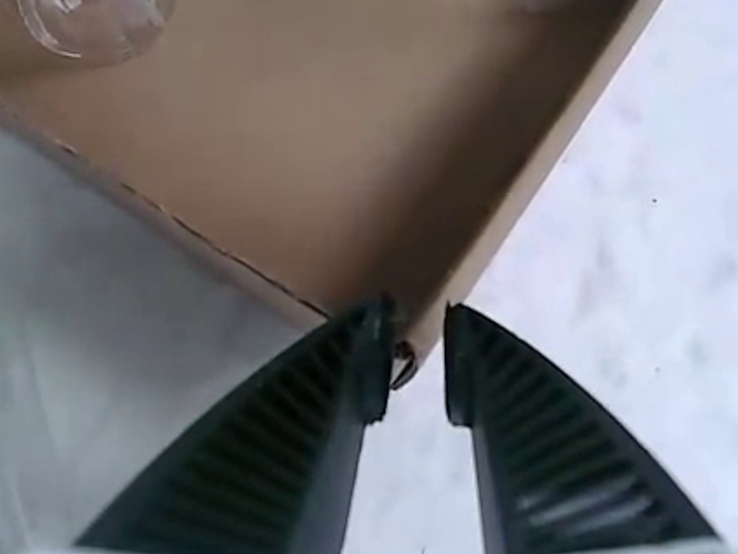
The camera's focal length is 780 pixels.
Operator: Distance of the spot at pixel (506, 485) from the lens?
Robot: I'd estimate 10 cm.
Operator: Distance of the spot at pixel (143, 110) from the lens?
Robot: I'd estimate 21 cm.
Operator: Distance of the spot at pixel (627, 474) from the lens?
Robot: I'd estimate 10 cm.
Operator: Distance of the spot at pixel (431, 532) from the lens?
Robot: I'd estimate 19 cm.
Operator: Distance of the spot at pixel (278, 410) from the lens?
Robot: I'd estimate 12 cm.
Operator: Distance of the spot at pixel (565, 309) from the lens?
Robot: I'd estimate 20 cm.
